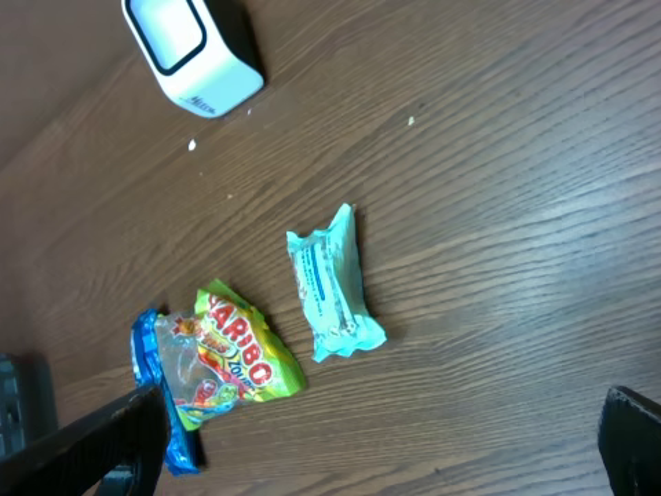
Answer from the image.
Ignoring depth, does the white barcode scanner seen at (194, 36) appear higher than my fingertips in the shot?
Yes.
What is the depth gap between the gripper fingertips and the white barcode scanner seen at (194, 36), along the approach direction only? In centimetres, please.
Approx. 37.5 centimetres.
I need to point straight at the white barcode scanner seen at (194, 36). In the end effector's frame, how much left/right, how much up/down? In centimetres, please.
It's 17.3 centimetres left and 7.7 centimetres up in the gripper's frame.
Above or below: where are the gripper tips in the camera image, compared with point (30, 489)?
In the camera image, the gripper tips are above point (30, 489).
